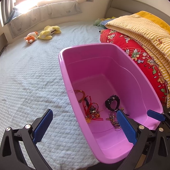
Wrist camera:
**Question:** For my depth test, please say which of the spot at pixel x=106, y=115 and the bed at x=26, y=81 is the farther object. Reply in plain English.
**Answer:** Comparing the spot at pixel x=106, y=115 with the bed at x=26, y=81, the object at greater depth is the bed at x=26, y=81.

**Question:** How far away does the spot at pixel x=26, y=71 sit from the point where this was shot (metres)? Reply in plain English.
**Answer:** The distance between the camera and the spot at pixel x=26, y=71 comes out to 0.436 m.

**Question:** Which one is deeper in the image, the spot at pixel x=56, y=142 or the spot at pixel x=39, y=73? Reply in plain English.
**Answer:** Seen from the camera, of the spot at pixel x=39, y=73 and the spot at pixel x=56, y=142 the further one is the spot at pixel x=39, y=73.

**Question:** Check which of the spot at pixel x=27, y=126 and the spot at pixel x=77, y=110 is farther from the camera. Reply in plain English.
**Answer:** Ranking the spot at pixel x=27, y=126 and the spot at pixel x=77, y=110 by depth, the farther comes out as the spot at pixel x=77, y=110.

**Question:** Range to the spot at pixel x=79, y=66 (metres)? Reply in plain English.
**Answer:** Looking through the camera, the spot at pixel x=79, y=66 is about 0.341 m away.

**Question:** Based on this photo, what's the distance between the spot at pixel x=56, y=142 and the bed at x=26, y=81 (metres)? Reply in plain English.
**Answer:** The vector from the spot at pixel x=56, y=142 to the bed at x=26, y=81 has a length of 0.386 m.

